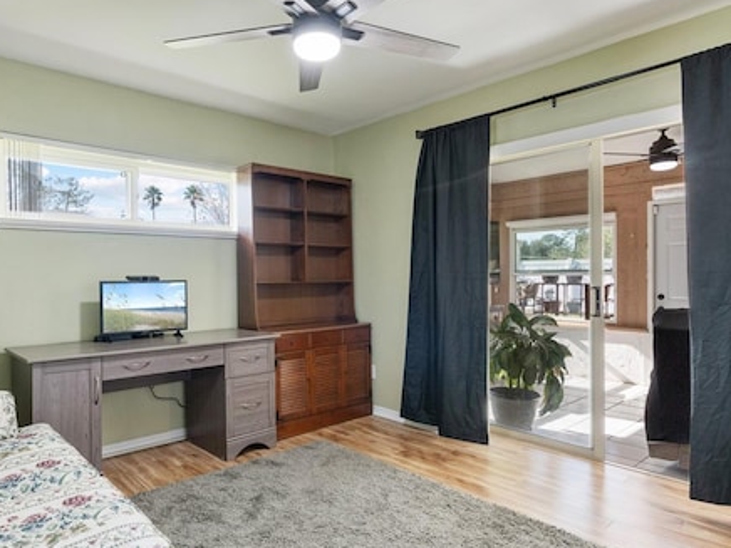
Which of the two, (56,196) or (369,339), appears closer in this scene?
(56,196)

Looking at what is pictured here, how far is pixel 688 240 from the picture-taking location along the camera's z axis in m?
2.87

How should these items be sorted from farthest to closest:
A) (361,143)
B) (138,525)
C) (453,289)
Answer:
(361,143), (453,289), (138,525)

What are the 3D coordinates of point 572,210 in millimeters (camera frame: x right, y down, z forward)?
(1361, -426, 3589)

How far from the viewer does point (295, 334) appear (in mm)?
3806

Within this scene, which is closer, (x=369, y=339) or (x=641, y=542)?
(x=641, y=542)

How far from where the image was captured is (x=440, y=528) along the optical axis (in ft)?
8.02

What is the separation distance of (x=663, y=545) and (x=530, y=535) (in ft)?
1.84

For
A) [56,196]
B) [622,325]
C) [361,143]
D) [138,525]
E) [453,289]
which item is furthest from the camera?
[622,325]

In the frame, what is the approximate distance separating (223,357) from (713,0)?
3.33 m

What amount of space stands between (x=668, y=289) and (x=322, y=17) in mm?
4549

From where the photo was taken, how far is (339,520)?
248cm

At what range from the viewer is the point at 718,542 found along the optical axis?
2.48 meters

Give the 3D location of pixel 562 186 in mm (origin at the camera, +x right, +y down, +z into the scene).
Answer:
(1316, -594, 3643)

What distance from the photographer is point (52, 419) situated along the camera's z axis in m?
2.48

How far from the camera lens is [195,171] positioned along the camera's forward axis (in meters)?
3.83

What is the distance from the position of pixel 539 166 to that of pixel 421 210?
864mm

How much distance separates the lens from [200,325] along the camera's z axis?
12.3 feet

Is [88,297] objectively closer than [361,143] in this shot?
Yes

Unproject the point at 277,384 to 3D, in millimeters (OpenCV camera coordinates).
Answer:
(-669, 825, 3676)

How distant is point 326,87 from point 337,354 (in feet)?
6.80

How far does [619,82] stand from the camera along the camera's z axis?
320 centimetres

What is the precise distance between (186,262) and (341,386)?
1605mm
